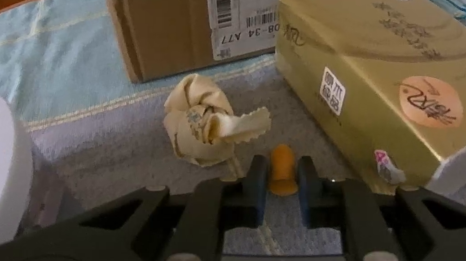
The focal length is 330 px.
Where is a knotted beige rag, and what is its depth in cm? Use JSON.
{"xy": [208, 126], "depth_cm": 14.9}
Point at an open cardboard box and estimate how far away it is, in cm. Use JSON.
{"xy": [178, 34], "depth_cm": 19.8}
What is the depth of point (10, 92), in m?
0.195
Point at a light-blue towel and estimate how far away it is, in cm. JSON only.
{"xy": [39, 52], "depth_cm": 23.3}
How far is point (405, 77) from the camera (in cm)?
13.8
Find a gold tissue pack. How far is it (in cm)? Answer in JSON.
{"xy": [398, 79], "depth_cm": 13.7}
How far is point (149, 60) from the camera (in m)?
0.201
